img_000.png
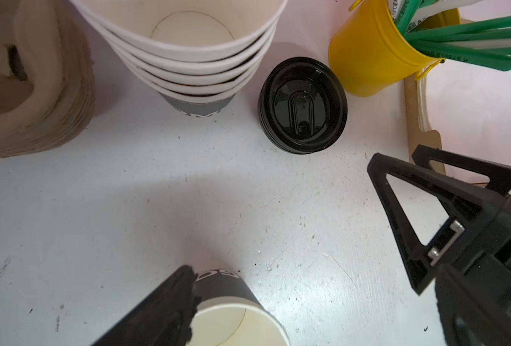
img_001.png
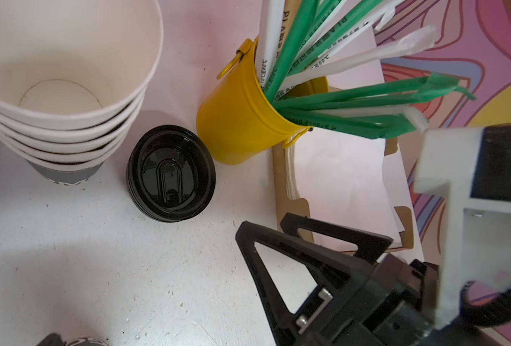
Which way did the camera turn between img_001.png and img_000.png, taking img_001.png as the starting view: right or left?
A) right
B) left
B

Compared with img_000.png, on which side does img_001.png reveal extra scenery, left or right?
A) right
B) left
A

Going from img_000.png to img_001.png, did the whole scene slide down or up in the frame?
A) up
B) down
B

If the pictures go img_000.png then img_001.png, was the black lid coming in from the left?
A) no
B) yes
A

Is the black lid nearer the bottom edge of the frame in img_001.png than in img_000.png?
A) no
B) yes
B

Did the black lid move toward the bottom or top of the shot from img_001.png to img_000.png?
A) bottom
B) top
B

